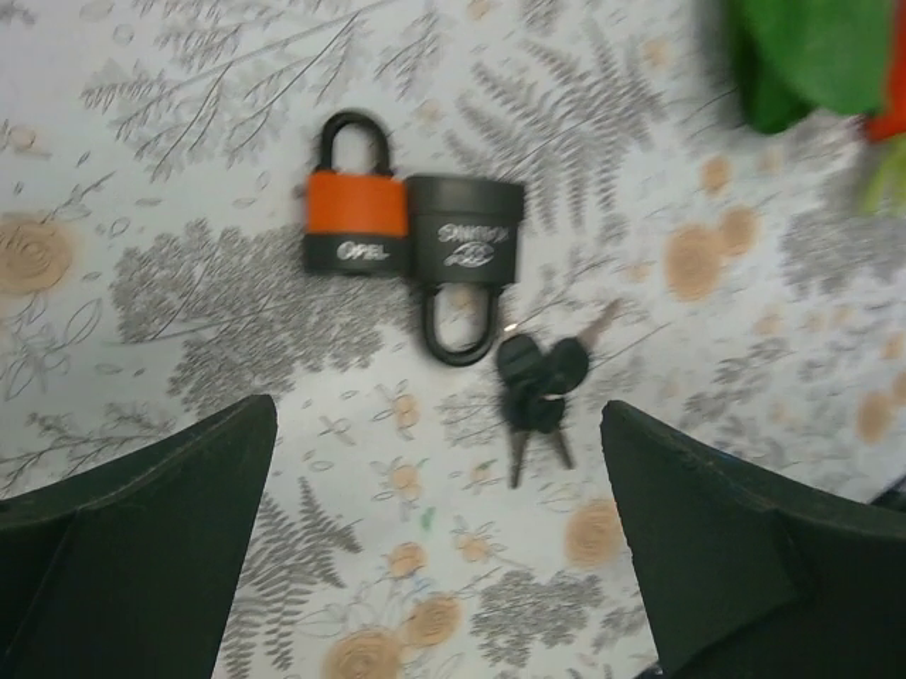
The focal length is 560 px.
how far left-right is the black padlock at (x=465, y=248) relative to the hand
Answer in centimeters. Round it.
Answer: Right 1cm.
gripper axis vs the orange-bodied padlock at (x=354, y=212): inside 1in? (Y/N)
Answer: N.
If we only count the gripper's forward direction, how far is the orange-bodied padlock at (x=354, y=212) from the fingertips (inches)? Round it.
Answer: 4in.
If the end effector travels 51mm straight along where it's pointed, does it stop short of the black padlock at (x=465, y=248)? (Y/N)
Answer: Y.
